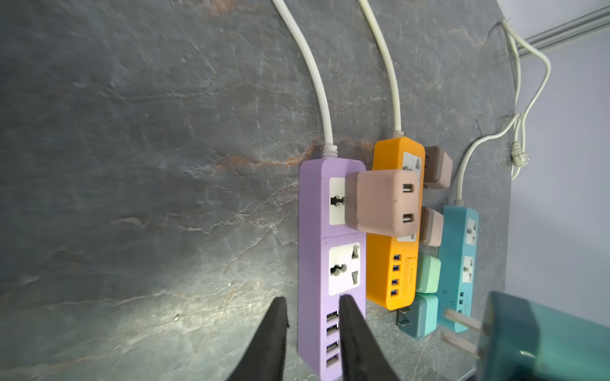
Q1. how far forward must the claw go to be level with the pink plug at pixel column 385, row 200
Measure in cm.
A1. 5.7 centimetres

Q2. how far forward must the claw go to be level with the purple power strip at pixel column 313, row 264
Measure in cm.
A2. 6.1 centimetres

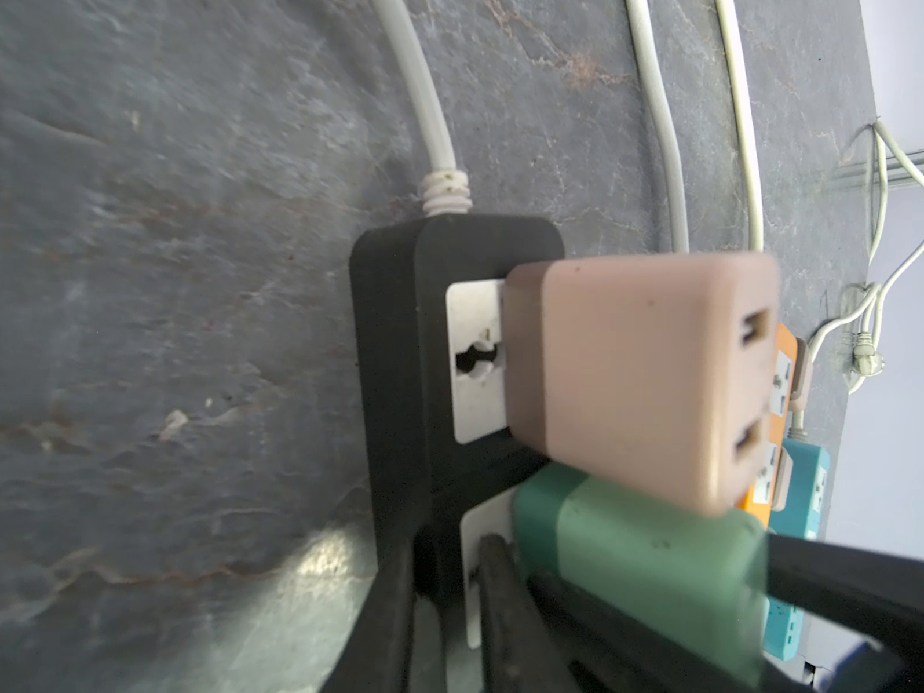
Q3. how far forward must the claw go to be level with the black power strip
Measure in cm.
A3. 1.6 centimetres

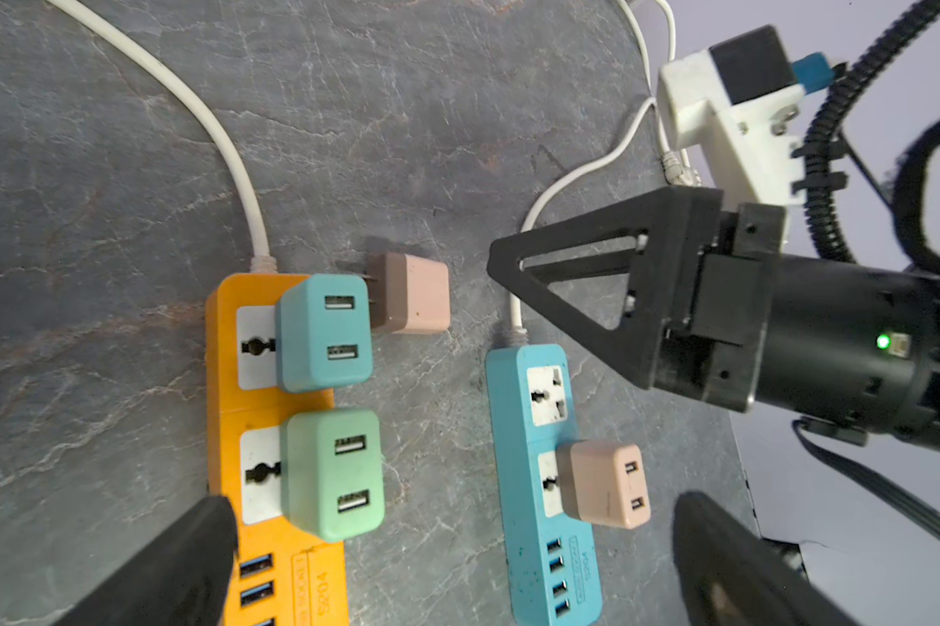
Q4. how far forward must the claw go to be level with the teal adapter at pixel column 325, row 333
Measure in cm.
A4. 7.9 centimetres

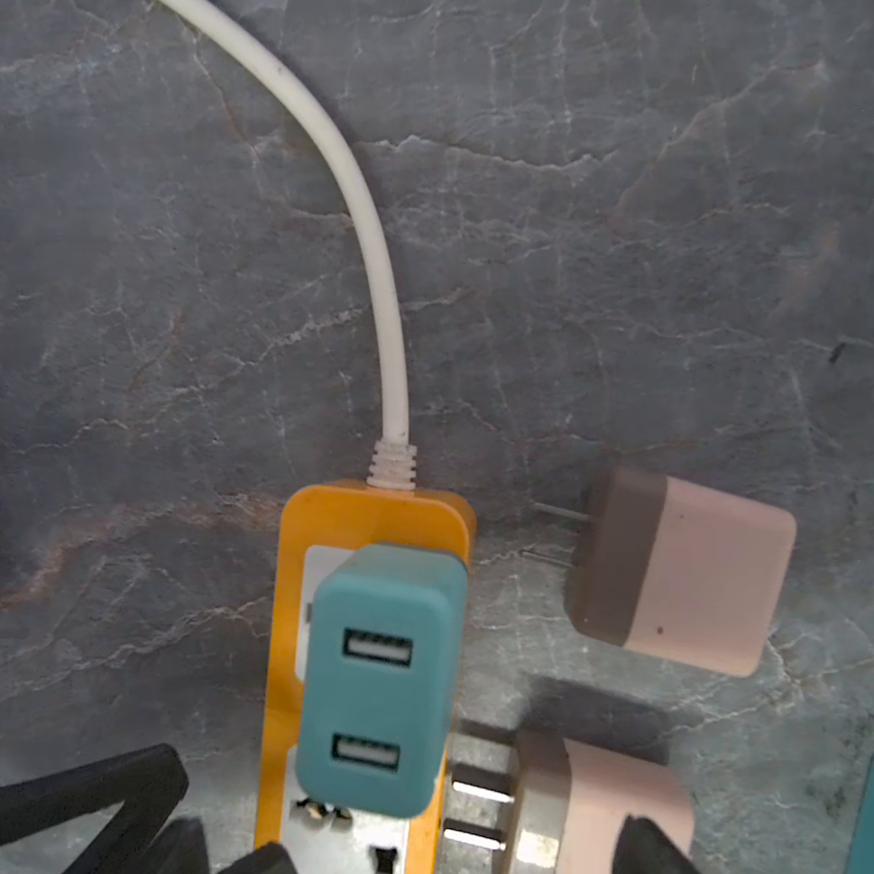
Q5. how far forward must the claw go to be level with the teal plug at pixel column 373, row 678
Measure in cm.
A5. 2.1 centimetres

